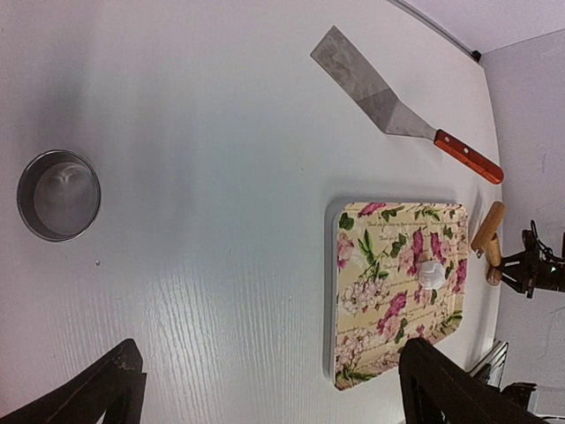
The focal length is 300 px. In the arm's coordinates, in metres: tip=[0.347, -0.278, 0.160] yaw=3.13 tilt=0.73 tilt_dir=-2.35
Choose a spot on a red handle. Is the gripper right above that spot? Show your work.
Red handle: at (446, 141)
Where the gripper would land: (172, 281)
Error right in the image ~ 0.311 m
Error up in the image ~ 0.149 m
Image right, in the arm's axes = (cos(yaw), sin(yaw)) = (cos(3.13), sin(3.13)) = (-1.000, 0.012)
Image up, in the arm's axes = (-sin(yaw), cos(yaw)) = (-0.012, -1.000)
Move = error right * image right + error up * image up = 0.311 * (-1.000, 0.012) + 0.149 * (-0.012, -1.000) = (-0.313, -0.145) m
Goal = tip + move = (0.347, -0.278) + (-0.313, -0.145) = (0.034, -0.423) m
Distance to move = sqrt((-0.313)**2 + (-0.145)**2) = 0.345 m
Lined up (within 0.02 m)? 0.345 >= 0.02, so no
